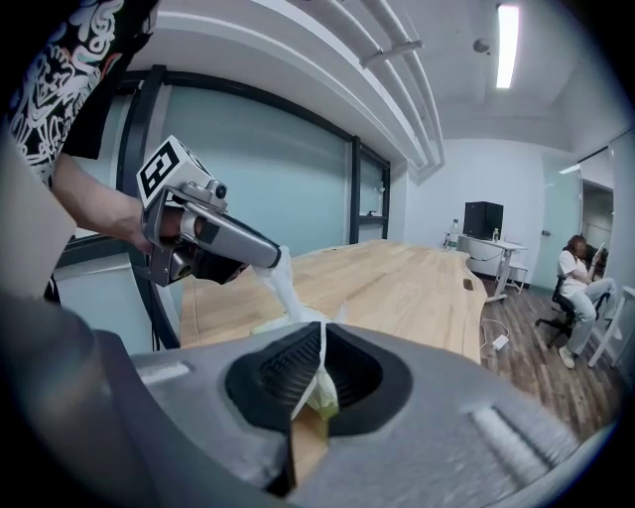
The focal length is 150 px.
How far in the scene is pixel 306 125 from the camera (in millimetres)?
1029

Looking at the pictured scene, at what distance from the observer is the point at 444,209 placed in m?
2.323

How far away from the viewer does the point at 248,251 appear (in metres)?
0.137

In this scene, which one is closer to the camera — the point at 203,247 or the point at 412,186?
the point at 203,247

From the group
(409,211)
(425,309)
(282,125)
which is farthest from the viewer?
(409,211)

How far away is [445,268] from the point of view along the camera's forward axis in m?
0.559

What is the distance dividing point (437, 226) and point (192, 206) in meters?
3.376

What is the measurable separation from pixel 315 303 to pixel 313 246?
1010mm

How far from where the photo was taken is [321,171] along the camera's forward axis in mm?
1248

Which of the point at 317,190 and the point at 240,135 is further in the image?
the point at 317,190

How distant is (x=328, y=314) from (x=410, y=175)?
255.1 centimetres

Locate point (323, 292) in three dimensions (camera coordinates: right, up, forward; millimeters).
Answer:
(8, -113, 401)

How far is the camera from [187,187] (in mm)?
119

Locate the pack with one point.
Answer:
(318,395)

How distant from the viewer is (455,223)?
82.7 cm

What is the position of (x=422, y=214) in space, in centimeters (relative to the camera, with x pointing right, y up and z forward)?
(203.1, 72.7, 265.1)

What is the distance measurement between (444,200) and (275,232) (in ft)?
10.006

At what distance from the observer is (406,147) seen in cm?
180.7
